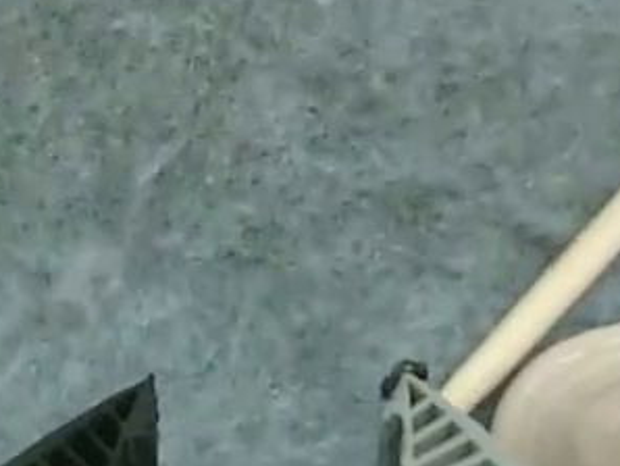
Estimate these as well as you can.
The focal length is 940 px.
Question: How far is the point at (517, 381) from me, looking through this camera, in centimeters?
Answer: 14.2

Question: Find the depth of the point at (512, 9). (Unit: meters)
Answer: 0.153

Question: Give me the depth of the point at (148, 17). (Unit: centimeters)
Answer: 14.7

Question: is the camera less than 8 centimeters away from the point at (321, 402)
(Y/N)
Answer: N

